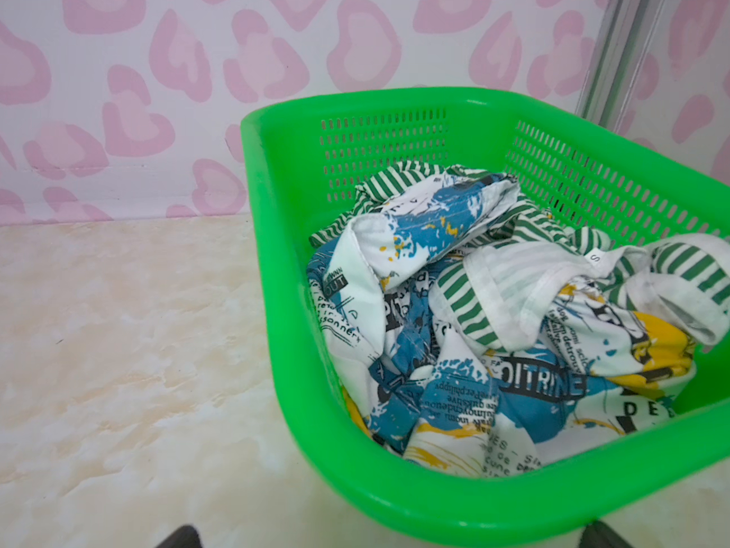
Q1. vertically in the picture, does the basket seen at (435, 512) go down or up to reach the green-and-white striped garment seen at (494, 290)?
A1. Up

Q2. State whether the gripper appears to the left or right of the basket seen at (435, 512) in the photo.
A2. Left

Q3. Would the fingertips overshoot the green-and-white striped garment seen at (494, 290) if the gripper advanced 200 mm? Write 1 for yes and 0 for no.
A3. 1

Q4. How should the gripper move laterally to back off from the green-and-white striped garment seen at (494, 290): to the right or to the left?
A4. Left

